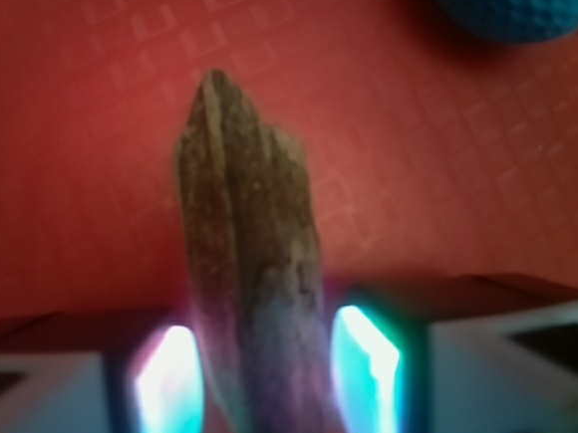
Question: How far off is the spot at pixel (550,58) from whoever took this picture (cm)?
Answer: 7.8 centimetres

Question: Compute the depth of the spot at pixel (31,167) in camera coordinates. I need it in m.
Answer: 0.059 metres

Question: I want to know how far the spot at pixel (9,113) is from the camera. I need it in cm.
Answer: 5.8 centimetres

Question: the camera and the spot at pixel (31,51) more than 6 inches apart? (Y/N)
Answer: N

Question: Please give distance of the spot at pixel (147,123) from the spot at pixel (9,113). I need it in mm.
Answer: 29 millimetres

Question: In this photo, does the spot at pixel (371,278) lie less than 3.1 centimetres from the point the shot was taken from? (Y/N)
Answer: N

